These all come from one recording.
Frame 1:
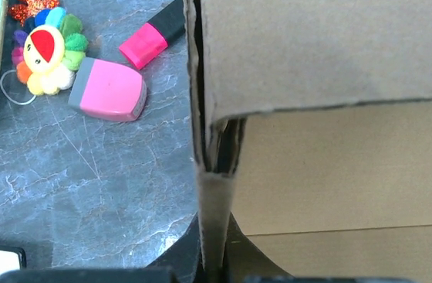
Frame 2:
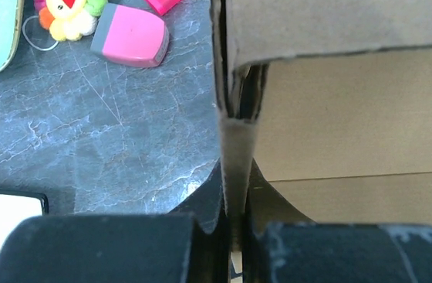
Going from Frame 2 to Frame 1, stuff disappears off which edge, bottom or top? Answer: Bottom
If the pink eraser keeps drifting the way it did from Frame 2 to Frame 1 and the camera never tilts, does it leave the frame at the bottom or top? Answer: Bottom
